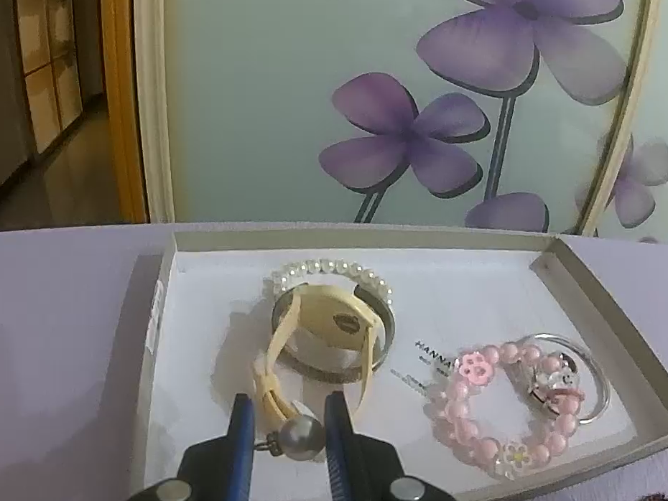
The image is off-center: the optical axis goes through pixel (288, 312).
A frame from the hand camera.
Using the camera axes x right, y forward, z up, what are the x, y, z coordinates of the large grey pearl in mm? 3, 117, -37
